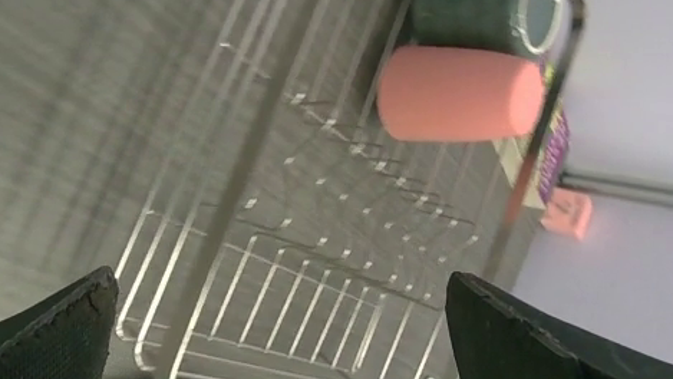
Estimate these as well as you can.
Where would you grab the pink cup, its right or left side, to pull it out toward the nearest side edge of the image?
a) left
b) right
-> b
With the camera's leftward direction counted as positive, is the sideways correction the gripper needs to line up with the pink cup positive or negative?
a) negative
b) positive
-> a
